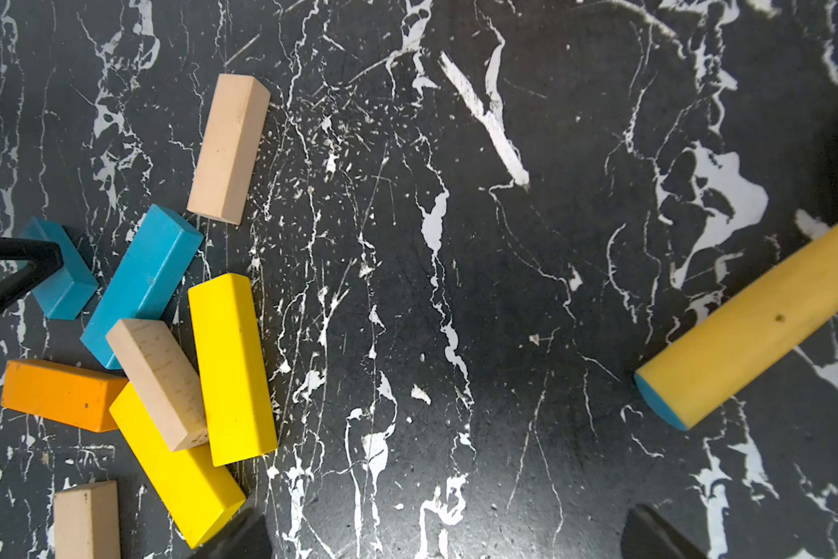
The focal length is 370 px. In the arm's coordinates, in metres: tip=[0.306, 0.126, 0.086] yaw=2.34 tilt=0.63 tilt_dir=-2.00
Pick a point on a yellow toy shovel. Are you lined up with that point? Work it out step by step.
Yellow toy shovel: pixel (789, 302)
Where the gripper would land if lowered straight down: (492, 453)
Offset right in the picture ≈ 0.102 m
Offset up in the picture ≈ 0.058 m
Picture right, in the arm's axes = (cos(yaw), sin(yaw)) = (cos(2.34), sin(2.34)) = (-0.696, 0.718)
Picture up, in the arm's axes = (-sin(yaw), cos(yaw)) = (-0.718, -0.696)
Move = offset right · picture right + offset up · picture up = 0.102 · (-0.696, 0.718) + 0.058 · (-0.718, -0.696) = (-0.113, 0.033) m
Goal = tip + move = (0.306, 0.126) + (-0.113, 0.033) = (0.193, 0.159) m
Distance to move = √((-0.113)² + 0.033²) = 0.118 m
Lined up (within 0.02 m)? 0.118 ≥ 0.02, so no
